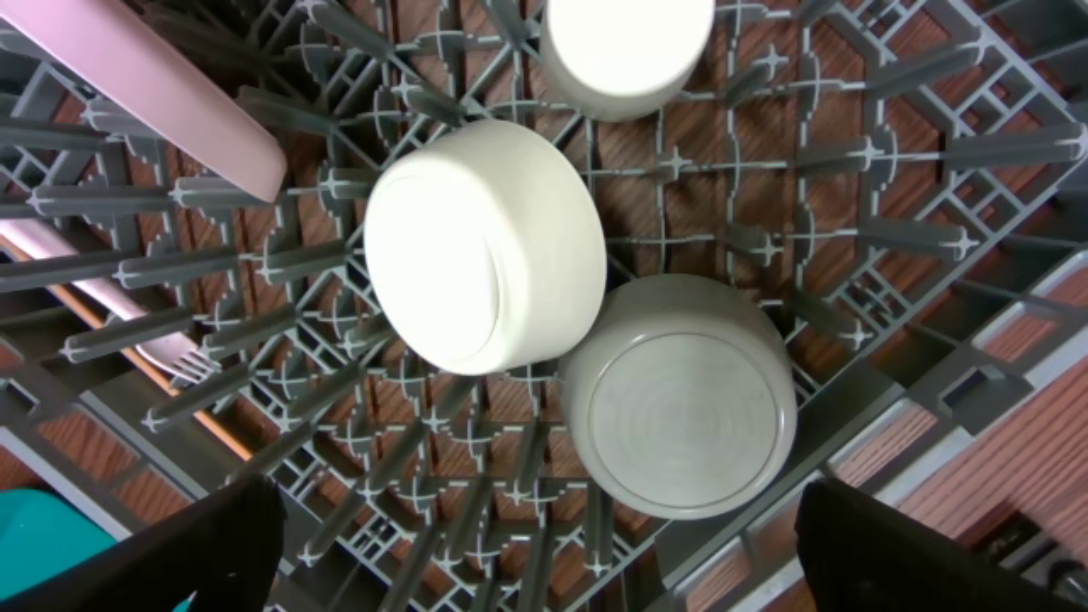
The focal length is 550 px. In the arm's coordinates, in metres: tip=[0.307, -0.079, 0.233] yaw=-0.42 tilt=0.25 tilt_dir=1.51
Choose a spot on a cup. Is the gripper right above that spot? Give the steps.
Cup: pixel (628, 50)
Going straight down, the gripper lands at: (571, 318)
Error right in the image ≈ 0.020 m
Error up in the image ≈ 0.103 m
Image right, in the arm's axes = (cos(yaw), sin(yaw)) = (cos(-0.42), sin(-0.42)) = (0.913, -0.408)
Image up, in the arm's axes = (-sin(yaw), cos(yaw)) = (0.408, 0.913)
Move = error right * image right + error up * image up = 0.020 * (0.913, -0.408) + 0.103 * (0.408, 0.913) = (0.060, 0.086) m
New position = tip + move = (0.307, -0.079) + (0.060, 0.086) = (0.367, 0.007) m
Length of the move = sqrt(0.060^2 + 0.086^2) = 0.105 m
Lined up (within 0.02 m)? 0.105 >= 0.02, so no
